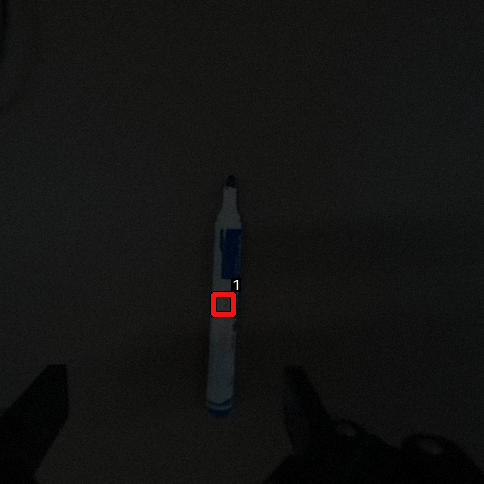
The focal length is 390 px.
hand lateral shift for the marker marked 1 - Right 2.1 cm
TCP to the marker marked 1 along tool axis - 6.6 cm
